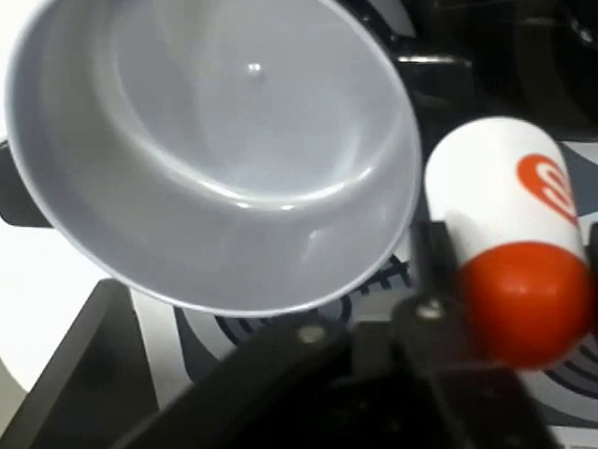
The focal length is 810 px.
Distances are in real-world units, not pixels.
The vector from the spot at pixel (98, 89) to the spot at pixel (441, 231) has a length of 7.0in.
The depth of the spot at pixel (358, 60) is 11.0in.
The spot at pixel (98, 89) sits 11.7in from the camera.
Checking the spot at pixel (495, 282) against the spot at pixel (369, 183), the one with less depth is the spot at pixel (495, 282).
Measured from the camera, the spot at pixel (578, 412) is 14.2in away.
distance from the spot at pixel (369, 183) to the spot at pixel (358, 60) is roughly 1.8in
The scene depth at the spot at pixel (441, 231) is 6.3in.
